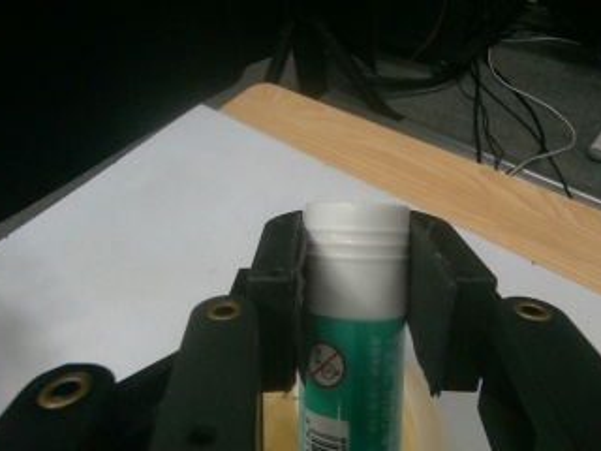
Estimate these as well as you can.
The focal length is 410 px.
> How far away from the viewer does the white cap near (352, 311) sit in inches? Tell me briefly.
Looks like 3.4 inches.
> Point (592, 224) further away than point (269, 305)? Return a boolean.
true
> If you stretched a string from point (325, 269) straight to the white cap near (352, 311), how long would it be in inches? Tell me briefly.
About 0.4 inches apart.
